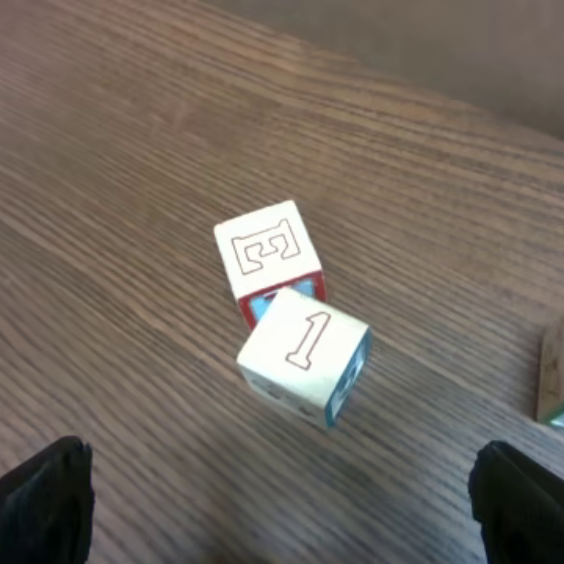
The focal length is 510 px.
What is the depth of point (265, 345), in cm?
15.2
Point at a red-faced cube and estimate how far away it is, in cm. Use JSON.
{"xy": [262, 240], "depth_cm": 17.1}
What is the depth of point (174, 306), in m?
0.197
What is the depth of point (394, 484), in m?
0.158
